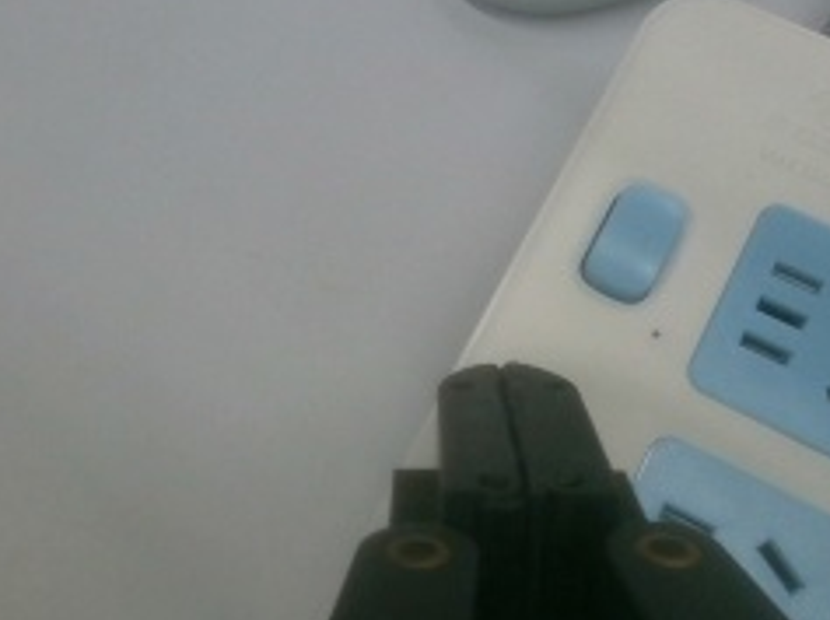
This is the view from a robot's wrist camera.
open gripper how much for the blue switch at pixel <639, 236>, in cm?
1.1
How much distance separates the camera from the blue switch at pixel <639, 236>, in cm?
12.0
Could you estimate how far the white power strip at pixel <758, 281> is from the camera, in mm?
118
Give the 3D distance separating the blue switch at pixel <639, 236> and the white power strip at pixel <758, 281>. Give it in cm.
2.0
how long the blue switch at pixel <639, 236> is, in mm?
20
